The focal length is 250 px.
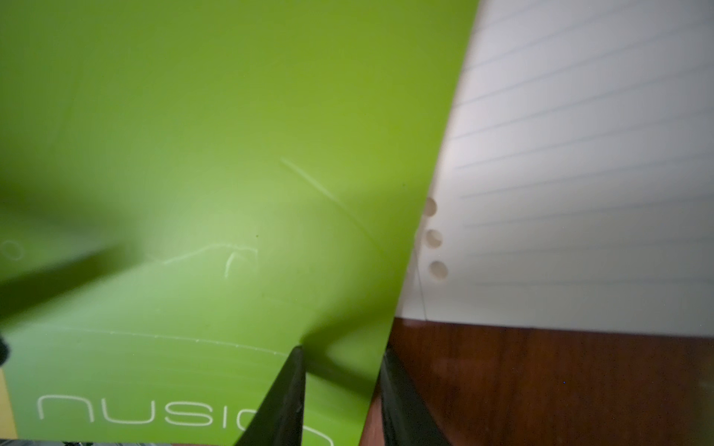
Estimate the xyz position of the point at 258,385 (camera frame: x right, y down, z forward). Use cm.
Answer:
(-3.6, 6.0, 9.9)

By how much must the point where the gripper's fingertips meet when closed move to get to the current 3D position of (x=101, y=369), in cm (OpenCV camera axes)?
(-9.6, 0.2, 0.1)

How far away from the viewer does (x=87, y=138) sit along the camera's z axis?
0.223 ft

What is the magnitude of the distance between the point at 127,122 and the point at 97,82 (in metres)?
0.011

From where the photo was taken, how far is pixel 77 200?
0.236 ft

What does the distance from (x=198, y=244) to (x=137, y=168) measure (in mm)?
25

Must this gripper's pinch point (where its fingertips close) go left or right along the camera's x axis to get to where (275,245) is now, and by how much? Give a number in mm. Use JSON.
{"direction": "left", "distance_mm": 25}

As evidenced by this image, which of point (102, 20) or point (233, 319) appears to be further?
point (233, 319)

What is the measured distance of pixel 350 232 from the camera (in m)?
0.080

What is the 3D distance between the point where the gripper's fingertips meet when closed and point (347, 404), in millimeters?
16

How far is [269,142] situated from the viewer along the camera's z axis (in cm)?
7.1

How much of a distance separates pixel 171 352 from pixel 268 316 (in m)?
0.041

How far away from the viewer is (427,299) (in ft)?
0.266

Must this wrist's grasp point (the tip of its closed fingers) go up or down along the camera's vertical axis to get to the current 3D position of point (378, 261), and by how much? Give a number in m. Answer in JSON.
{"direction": "up", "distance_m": 0.038}

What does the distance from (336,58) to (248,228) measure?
0.171ft

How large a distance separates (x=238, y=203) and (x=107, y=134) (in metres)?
0.038

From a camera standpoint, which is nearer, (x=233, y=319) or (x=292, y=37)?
(x=292, y=37)

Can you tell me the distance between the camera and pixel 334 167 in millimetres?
74

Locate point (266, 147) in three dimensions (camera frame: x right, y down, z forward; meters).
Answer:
(-0.024, -0.020, 0.071)

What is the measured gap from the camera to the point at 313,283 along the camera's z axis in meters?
0.085

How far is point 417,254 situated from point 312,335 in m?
0.047

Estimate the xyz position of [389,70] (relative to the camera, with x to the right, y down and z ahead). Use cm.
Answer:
(1.1, -3.8, 6.7)

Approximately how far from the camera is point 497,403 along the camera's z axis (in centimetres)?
7.6

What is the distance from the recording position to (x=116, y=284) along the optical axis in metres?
0.082
